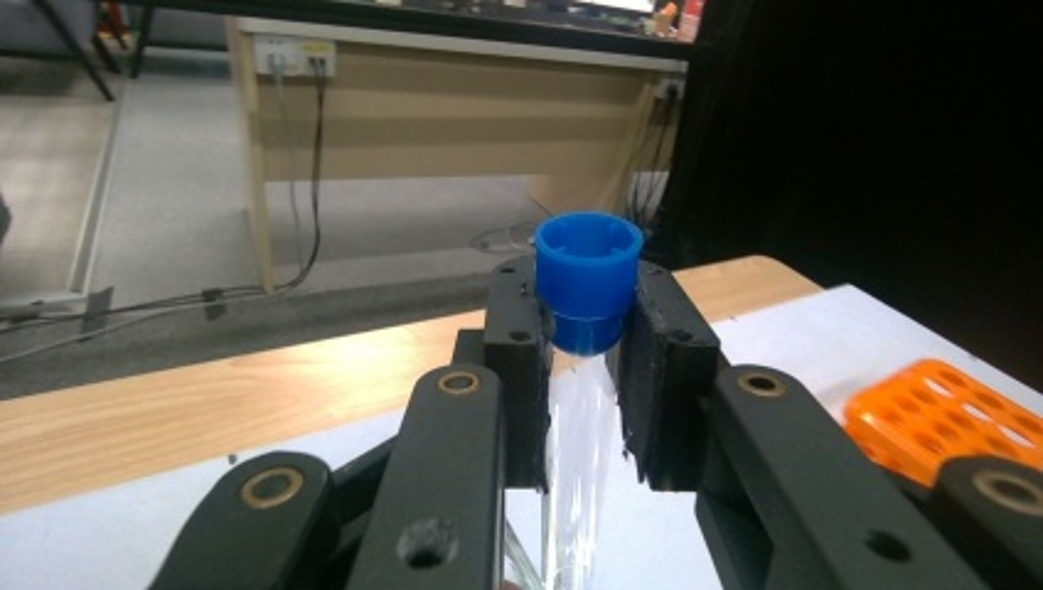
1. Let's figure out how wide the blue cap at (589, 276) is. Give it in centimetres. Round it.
2cm
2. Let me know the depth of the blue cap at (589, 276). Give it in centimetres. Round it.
9cm
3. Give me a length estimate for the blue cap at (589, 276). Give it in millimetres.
26mm
